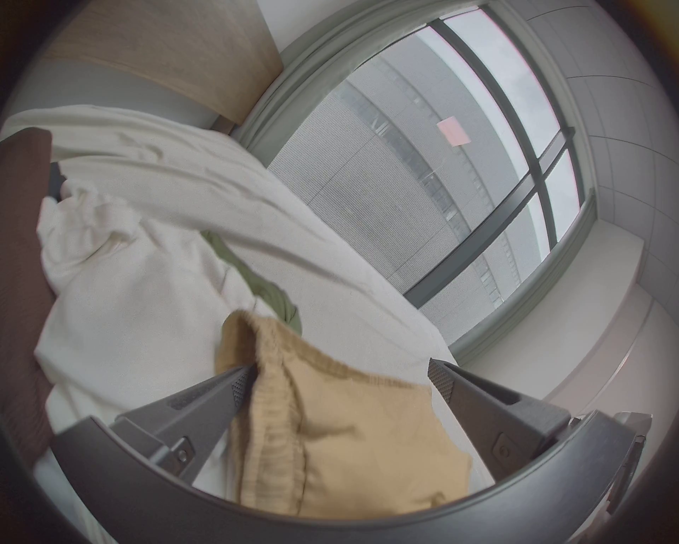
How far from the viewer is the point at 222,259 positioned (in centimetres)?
18.6

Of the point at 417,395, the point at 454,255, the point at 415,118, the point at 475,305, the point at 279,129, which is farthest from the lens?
the point at 475,305

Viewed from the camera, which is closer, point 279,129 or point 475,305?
point 279,129

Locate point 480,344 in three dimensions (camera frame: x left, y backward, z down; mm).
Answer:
(-1345, -1405, 692)

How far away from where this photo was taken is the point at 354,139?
92.0 cm

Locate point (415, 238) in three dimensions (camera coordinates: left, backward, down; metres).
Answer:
(-0.520, -1.191, -0.232)

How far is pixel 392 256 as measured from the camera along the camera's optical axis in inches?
48.61

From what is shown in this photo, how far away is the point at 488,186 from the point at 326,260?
1.41 m

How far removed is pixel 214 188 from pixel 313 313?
0.31 m

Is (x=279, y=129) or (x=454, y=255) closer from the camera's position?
(x=279, y=129)

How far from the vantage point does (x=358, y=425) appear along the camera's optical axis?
0.18 m

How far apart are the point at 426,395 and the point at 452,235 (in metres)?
1.19

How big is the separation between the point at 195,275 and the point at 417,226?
4.125ft

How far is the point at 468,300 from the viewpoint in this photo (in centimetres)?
135.3

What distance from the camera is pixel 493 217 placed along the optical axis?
1115 mm

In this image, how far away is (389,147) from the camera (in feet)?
3.10

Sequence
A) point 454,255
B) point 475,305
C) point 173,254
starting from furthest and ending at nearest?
point 475,305 > point 454,255 > point 173,254

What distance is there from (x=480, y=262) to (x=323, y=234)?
1300mm

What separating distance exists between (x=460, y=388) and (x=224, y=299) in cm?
16.6

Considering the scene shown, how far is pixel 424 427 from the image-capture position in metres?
0.26

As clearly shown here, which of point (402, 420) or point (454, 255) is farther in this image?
point (454, 255)

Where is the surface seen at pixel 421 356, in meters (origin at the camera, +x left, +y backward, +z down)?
(-0.269, -0.539, 0.276)

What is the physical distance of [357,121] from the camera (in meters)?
0.88
